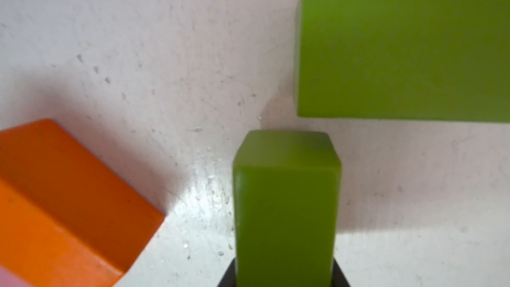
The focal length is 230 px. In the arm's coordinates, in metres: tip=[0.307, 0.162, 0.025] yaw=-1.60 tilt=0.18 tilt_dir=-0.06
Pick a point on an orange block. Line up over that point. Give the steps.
Orange block: pixel (55, 218)
Where the gripper would land: (288, 268)
Error right in the image ≈ -0.074 m
Error up in the image ≈ 0.030 m
Image right, in the arm's axes = (cos(yaw), sin(yaw)) = (cos(-1.60), sin(-1.60)) = (-0.029, -1.000)
Image up, in the arm's axes = (-sin(yaw), cos(yaw)) = (1.000, -0.029)
Move = error right × image right + error up × image up = -0.074 × (-0.029, -1.000) + 0.030 × (1.000, -0.029) = (0.032, 0.073) m
Goal = tip + move = (0.307, 0.162) + (0.032, 0.073) = (0.339, 0.235) m
Length of the move = √(0.032² + 0.073²) = 0.080 m
Lined up already (within 0.02 m)? 0.080 ≥ 0.02, so no
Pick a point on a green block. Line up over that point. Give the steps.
Green block: pixel (401, 54)
Where the gripper would land: (288, 268)
Error right in the image ≈ 0.028 m
Error up in the image ≈ 0.077 m
Image right, in the arm's axes = (cos(yaw), sin(yaw)) = (cos(-1.60), sin(-1.60)) = (-0.029, -1.000)
Image up, in the arm's axes = (-sin(yaw), cos(yaw)) = (1.000, -0.029)
Move = error right × image right + error up × image up = 0.028 × (-0.029, -1.000) + 0.077 × (1.000, -0.029) = (0.076, -0.030) m
Goal = tip + move = (0.307, 0.162) + (0.076, -0.030) = (0.383, 0.132) m
Length of the move = √(0.076² + (-0.030)²) = 0.082 m
Lined up already (within 0.02 m)? 0.082 ≥ 0.02, so no
